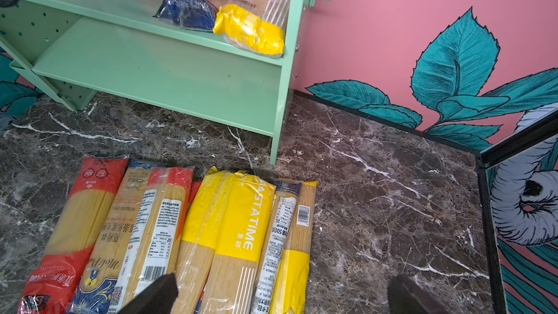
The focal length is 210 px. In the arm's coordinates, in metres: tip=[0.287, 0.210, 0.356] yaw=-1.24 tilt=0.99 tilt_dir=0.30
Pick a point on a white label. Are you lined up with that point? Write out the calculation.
White label: pixel (261, 302)
Where the gripper would land, going straight down: (268, 293)
Error right in the image ≈ -0.011 m
Error up in the image ≈ -0.012 m
Image right, in the arm's axes = (cos(yaw), sin(yaw)) = (cos(-1.24), sin(-1.24)) = (0.325, -0.946)
Image up, in the arm's axes = (-sin(yaw), cos(yaw)) = (0.946, 0.325)
Move = error right · image right + error up · image up = -0.011 · (0.325, -0.946) + (-0.012) · (0.946, 0.325) = (-0.015, 0.007) m
New position = tip + move = (0.287, 0.210) + (-0.015, 0.007) = (0.272, 0.217) m
Distance to move = √((-0.015)² + 0.007²) = 0.017 m
Lined up (within 0.02 m)? 0.017 < 0.02, so yes
